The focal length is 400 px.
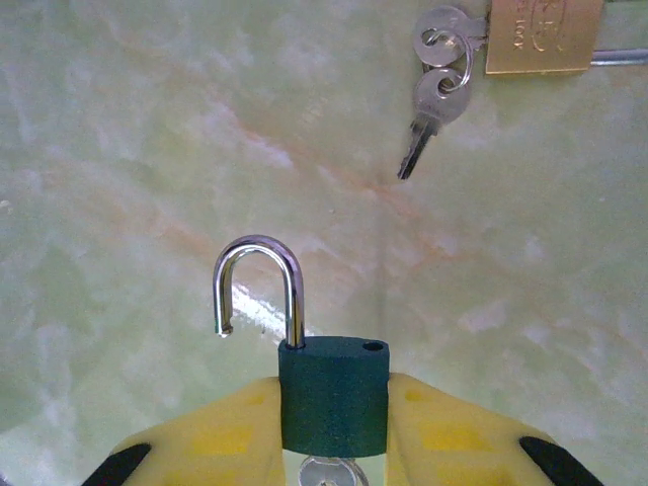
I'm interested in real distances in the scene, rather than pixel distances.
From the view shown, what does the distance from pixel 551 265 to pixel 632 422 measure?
0.05 m

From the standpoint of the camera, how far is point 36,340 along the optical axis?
0.17m

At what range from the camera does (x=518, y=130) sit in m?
0.11

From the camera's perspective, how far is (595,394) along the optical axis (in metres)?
0.11

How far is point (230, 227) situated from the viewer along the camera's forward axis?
0.14m

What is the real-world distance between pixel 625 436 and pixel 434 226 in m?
0.08

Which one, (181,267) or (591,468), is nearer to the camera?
(591,468)

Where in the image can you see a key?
(329,474)

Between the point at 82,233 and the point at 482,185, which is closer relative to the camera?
the point at 482,185

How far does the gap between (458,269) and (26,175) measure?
0.17 meters

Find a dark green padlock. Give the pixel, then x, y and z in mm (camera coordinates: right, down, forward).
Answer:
[335,395], at (2, 32, 82)

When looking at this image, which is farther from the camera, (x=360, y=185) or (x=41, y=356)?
(x=41, y=356)

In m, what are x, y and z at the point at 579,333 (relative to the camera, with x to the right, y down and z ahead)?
(0.071, 0.025, 0.109)

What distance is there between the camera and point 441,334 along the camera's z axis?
120 millimetres

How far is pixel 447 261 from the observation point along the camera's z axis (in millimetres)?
117

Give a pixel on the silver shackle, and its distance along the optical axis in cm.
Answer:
(295, 301), 8.6 cm

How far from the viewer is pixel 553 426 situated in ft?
0.37

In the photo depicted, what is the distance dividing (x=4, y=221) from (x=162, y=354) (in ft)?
0.30

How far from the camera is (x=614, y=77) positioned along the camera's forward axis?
3.96 inches

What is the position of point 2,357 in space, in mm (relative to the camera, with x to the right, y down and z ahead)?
(-143, 50, 172)
